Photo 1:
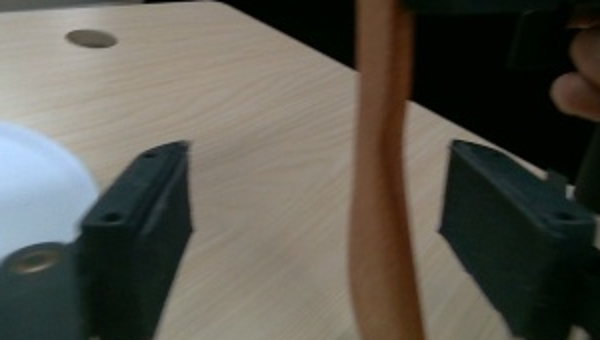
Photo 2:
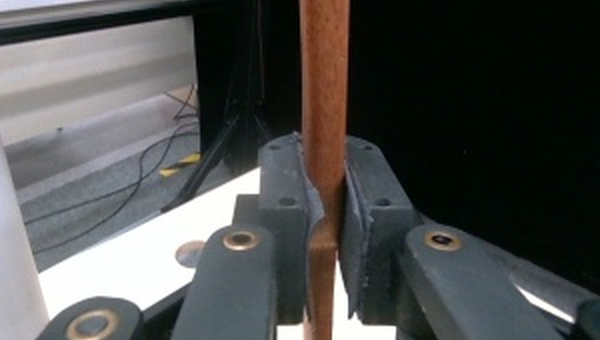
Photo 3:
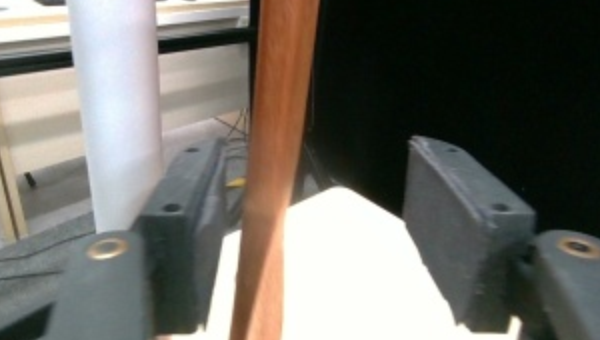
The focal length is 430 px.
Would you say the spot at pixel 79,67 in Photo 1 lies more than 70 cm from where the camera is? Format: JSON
{"answer": false}

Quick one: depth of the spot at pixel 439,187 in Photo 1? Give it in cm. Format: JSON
{"answer_cm": 36.7}

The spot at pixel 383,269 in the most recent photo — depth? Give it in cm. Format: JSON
{"answer_cm": 56.2}

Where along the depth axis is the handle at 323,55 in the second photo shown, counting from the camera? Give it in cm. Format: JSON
{"answer_cm": 7.5}

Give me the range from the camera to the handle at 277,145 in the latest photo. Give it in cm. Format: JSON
{"answer_cm": 8.5}

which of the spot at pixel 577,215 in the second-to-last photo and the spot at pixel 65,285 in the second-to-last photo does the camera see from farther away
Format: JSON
{"answer": "spot at pixel 577,215 in the second-to-last photo"}

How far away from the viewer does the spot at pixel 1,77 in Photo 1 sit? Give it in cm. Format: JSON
{"answer_cm": 32.4}

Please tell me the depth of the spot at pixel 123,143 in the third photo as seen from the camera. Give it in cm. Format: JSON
{"answer_cm": 9.6}

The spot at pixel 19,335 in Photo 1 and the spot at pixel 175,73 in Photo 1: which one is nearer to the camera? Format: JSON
{"answer": "spot at pixel 19,335 in Photo 1"}

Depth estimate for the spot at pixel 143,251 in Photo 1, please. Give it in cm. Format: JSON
{"answer_cm": 6.8}

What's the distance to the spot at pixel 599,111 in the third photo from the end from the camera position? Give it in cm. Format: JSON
{"answer_cm": 16.2}

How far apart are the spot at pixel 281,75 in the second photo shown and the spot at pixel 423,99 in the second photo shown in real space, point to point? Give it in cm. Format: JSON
{"answer_cm": 46.6}

